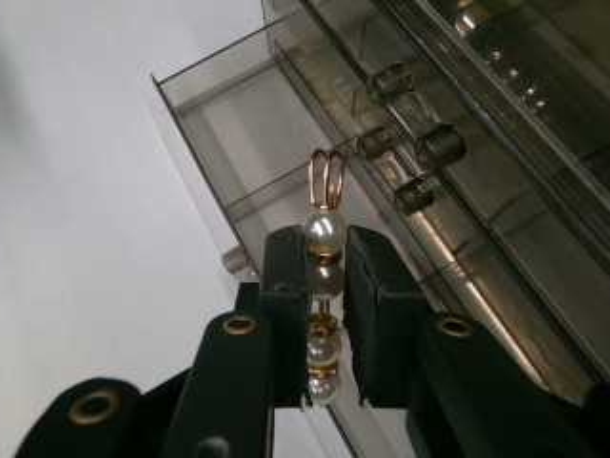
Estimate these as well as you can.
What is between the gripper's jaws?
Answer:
A pearl-beaded piece of jewelry
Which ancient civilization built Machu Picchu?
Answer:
The Inca
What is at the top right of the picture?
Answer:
A clear plastic drawer unit
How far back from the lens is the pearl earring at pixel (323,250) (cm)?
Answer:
10.0 centimeters.
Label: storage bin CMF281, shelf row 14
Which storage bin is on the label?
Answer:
CMF281
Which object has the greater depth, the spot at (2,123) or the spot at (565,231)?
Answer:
The spot at (2,123).
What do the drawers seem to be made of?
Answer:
They seem to be made of clear, smoky plastic.
